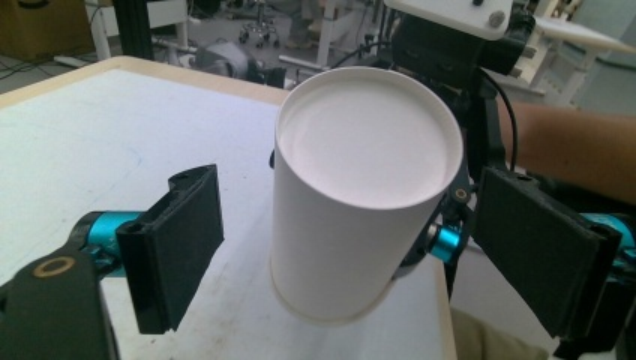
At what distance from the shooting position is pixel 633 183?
0.911 ft

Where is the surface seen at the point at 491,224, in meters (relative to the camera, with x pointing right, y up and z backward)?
(0.048, -0.013, -0.089)

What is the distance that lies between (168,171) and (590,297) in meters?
0.339

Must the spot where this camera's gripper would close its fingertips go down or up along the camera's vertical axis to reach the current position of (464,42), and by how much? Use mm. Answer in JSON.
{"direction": "up", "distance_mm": 67}

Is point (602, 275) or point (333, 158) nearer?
point (602, 275)

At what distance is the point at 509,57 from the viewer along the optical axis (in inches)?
5.83

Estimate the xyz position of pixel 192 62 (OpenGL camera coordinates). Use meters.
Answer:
(-0.804, 0.753, -2.095)

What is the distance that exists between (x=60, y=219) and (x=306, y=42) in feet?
10.310

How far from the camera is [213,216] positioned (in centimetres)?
9.5

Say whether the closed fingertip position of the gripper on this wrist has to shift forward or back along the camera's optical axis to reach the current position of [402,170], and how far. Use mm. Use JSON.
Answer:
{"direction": "back", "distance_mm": 18}

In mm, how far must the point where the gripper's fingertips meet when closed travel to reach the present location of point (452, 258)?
71

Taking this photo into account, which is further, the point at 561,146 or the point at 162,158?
the point at 162,158

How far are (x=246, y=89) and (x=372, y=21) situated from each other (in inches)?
121.81

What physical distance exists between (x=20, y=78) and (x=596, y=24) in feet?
16.248

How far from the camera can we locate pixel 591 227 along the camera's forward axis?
64 millimetres

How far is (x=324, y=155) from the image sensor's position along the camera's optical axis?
0.097 metres

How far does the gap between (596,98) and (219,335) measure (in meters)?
3.993

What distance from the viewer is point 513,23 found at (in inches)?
5.90

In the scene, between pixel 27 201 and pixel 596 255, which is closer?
pixel 596 255

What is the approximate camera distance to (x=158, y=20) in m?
2.137

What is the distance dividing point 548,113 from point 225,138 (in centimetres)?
33.3

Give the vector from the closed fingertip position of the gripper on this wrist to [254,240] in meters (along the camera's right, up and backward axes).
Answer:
(-0.064, -0.046, -0.161)

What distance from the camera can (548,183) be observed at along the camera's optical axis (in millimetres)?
332

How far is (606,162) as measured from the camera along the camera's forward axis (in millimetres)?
274

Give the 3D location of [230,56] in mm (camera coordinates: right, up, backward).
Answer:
(-498, 703, -1863)

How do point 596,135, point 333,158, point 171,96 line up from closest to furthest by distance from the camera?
point 333,158 < point 596,135 < point 171,96

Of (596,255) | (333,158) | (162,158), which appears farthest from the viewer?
(162,158)
